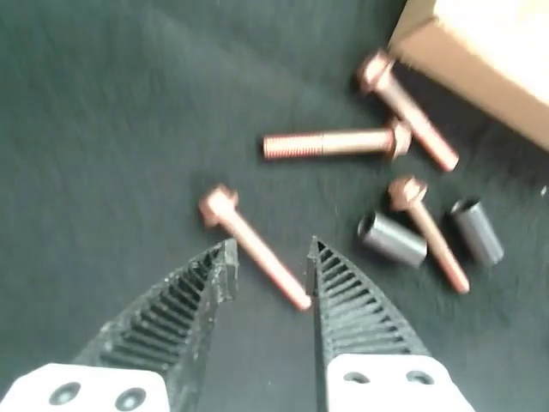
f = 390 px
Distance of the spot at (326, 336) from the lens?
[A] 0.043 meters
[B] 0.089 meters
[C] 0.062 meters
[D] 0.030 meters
[B] 0.089 meters
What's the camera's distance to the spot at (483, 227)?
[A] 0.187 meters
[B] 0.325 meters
[A] 0.187 meters
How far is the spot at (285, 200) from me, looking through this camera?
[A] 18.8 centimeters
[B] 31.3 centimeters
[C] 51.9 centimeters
[A] 18.8 centimeters
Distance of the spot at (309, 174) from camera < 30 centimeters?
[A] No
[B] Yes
[B] Yes
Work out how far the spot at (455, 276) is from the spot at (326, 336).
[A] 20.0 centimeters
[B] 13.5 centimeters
[B] 13.5 centimeters
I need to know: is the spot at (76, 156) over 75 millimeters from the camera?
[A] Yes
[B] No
[A] Yes
